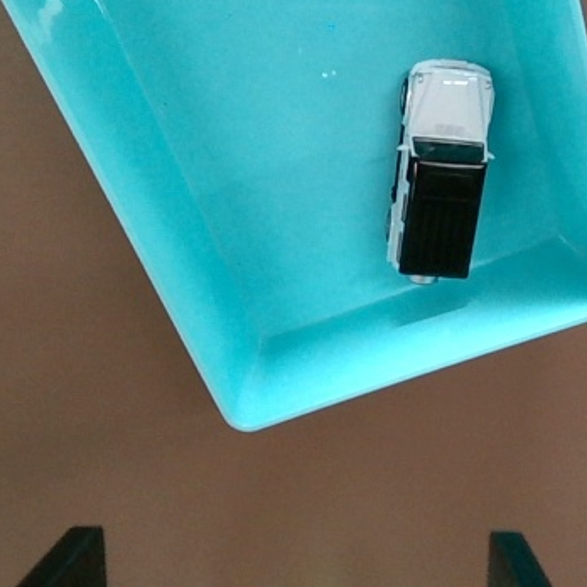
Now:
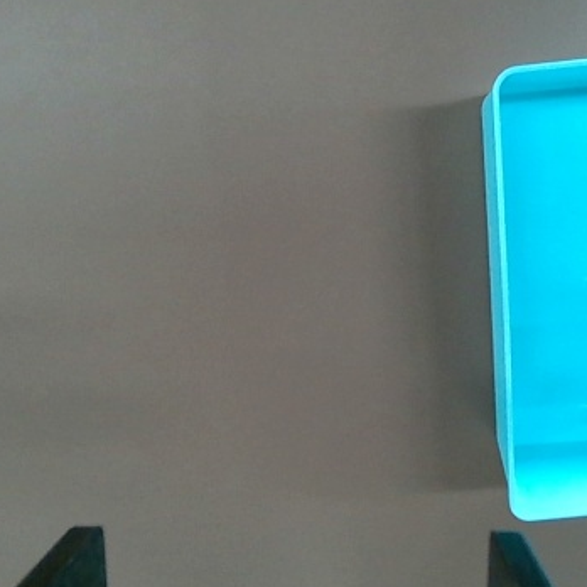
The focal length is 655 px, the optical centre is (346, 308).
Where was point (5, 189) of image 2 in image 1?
out of view
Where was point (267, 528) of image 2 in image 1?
[41, 494]
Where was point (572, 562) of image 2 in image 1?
[399, 449]
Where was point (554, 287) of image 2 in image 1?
[246, 123]
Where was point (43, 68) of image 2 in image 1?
out of view
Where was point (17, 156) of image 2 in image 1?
out of view
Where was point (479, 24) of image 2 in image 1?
out of view
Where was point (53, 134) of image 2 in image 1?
out of view
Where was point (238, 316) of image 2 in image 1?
out of view
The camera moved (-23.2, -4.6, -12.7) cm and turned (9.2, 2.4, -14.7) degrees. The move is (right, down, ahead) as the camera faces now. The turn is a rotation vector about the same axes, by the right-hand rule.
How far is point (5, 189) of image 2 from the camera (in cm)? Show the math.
Same point in image 1: out of view, so can't triangulate
Estimated depth ≈ 53.6 cm
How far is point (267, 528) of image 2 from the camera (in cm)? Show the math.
Same point in image 1: (41, 494)
Lens distortion: small
Without the rotation = (41, 494) rotated by (-9.2, -2.4, 14.7) degrees = (-64, 523)
Shift in x = -64 - 267 = -331 px
Pixels from centre = -64 - 346 = -410 px
Depth = (focal length × move right - pixels from centre × move ahead) / shift = (655 × (-23.2) - (-410) × (-12.7)) / (-331) = (-15196 - 5207) / (-331) = -20403 / (-331) = 61.6 cm
